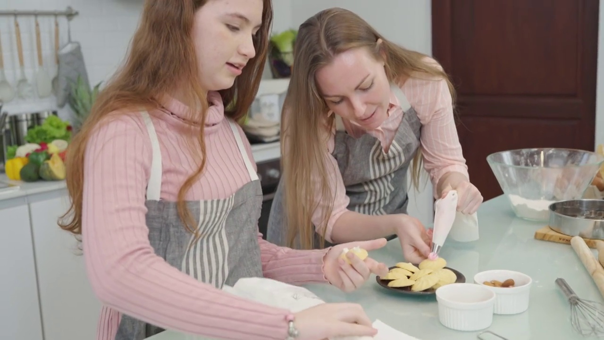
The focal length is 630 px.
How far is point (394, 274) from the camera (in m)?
1.229
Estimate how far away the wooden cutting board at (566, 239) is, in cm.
151.3
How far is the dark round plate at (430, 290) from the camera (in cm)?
119.7
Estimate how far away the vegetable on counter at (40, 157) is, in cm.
246.5
